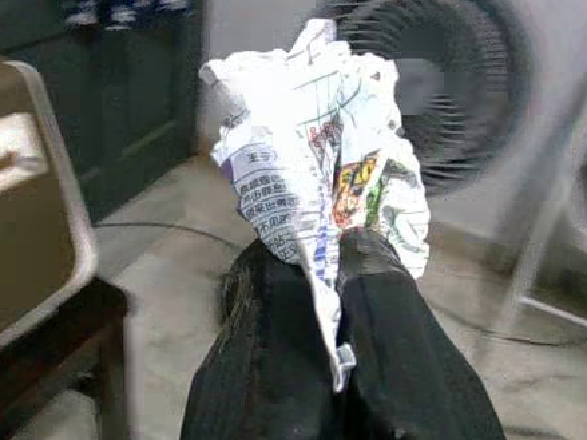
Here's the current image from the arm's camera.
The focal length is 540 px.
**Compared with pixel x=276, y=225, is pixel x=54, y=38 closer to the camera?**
No.

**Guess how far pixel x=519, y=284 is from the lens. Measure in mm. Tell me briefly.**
Looks like 1110 mm.

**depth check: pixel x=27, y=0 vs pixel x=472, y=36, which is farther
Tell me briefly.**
Pixel x=27, y=0.

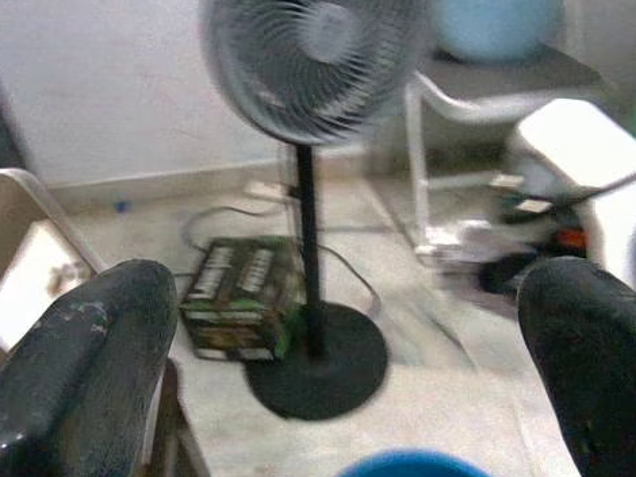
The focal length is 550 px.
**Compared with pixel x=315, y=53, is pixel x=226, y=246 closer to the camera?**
No.

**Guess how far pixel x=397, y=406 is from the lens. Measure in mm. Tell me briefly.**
Looks like 1010 mm.

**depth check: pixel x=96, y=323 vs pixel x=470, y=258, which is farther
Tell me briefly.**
Pixel x=470, y=258.

